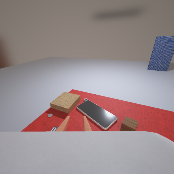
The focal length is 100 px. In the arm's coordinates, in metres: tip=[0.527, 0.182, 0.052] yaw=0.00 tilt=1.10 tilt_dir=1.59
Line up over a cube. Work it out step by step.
Cube: at (129, 124)
Spot straight below the gripper: (79, 157)
Error right in the image ≈ 0.140 m
Error up in the image ≈ 0.078 m
Image right, in the arm's axes = (cos(yaw), sin(yaw)) = (cos(0.00), sin(0.00)) = (1.000, 0.000)
Image up, in the arm's axes = (-sin(yaw), cos(yaw)) = (0.000, 1.000)
Move = error right × image right + error up × image up = 0.140 × (1.000, 0.000) + 0.078 × (0.000, 1.000) = (0.140, 0.078) m
New position = tip + move = (0.527, 0.182) + (0.140, 0.078) = (0.667, 0.260) m
Distance to move = √(0.140² + 0.078²) = 0.160 m
Lined up before the move (within 0.02 m)? 0.160 ≥ 0.02, so no
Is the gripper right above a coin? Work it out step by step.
Coin: at (50, 115)
Spot straight below the gripper: (79, 157)
Error right in the image ≈ -0.119 m
Error up in the image ≈ 0.159 m
Image right, in the arm's axes = (cos(yaw), sin(yaw)) = (cos(0.00), sin(0.00)) = (1.000, 0.000)
Image up, in the arm's axes = (-sin(yaw), cos(yaw)) = (0.000, 1.000)
Move = error right × image right + error up × image up = -0.119 × (1.000, 0.000) + 0.159 × (0.000, 1.000) = (-0.119, 0.159) m
New position = tip + move = (0.527, 0.182) + (-0.119, 0.159) = (0.408, 0.341) m
Distance to move = √((-0.119)² + 0.159²) = 0.199 m
Lined up (within 0.02 m)? 0.199 ≥ 0.02, so no
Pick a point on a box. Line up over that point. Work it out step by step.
Box: at (65, 102)
Spot straight below the gripper: (79, 157)
Error right in the image ≈ -0.064 m
Error up in the image ≈ 0.210 m
Image right, in the arm's axes = (cos(yaw), sin(yaw)) = (cos(0.00), sin(0.00)) = (1.000, 0.000)
Image up, in the arm's axes = (-sin(yaw), cos(yaw)) = (0.000, 1.000)
Move = error right × image right + error up × image up = -0.064 × (1.000, 0.000) + 0.210 × (0.000, 1.000) = (-0.064, 0.210) m
New position = tip + move = (0.527, 0.182) + (-0.064, 0.210) = (0.463, 0.392) m
Distance to move = √((-0.064)² + 0.210²) = 0.220 m
Lined up before the move (within 0.02 m)? 0.220 ≥ 0.02, so no
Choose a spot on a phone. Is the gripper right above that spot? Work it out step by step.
Phone: at (97, 114)
Spot straight below the gripper: (79, 157)
Error right in the image ≈ 0.062 m
Error up in the image ≈ 0.150 m
Image right, in the arm's axes = (cos(yaw), sin(yaw)) = (cos(0.00), sin(0.00)) = (1.000, 0.000)
Image up, in the arm's axes = (-sin(yaw), cos(yaw)) = (0.000, 1.000)
Move = error right × image right + error up × image up = 0.062 × (1.000, 0.000) + 0.150 × (0.000, 1.000) = (0.062, 0.150) m
New position = tip + move = (0.527, 0.182) + (0.062, 0.150) = (0.589, 0.332) m
Distance to move = √(0.062² + 0.150²) = 0.162 m
Lined up (within 0.02 m)? 0.162 ≥ 0.02, so no
